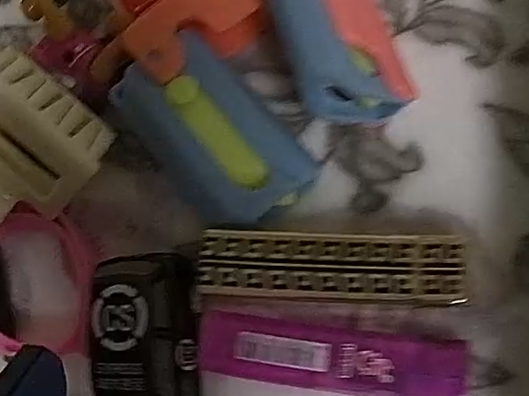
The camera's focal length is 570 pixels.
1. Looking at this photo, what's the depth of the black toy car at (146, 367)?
5.7 inches
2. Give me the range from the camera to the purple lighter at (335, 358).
6.1 inches
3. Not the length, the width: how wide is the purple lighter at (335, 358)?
0.7 inches
